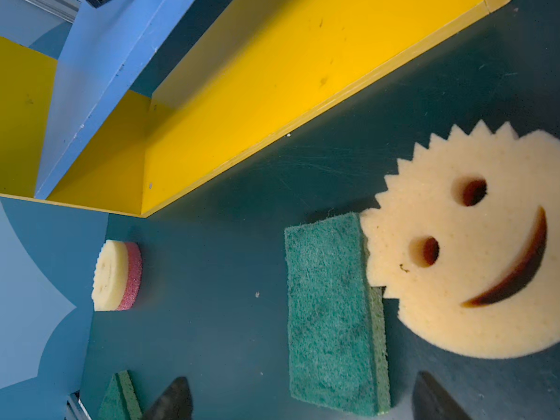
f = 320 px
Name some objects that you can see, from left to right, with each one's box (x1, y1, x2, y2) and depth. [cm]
- pink and yellow sponge: [92, 240, 142, 311], 46.7 cm
- green sponge: [285, 213, 390, 415], 20.4 cm

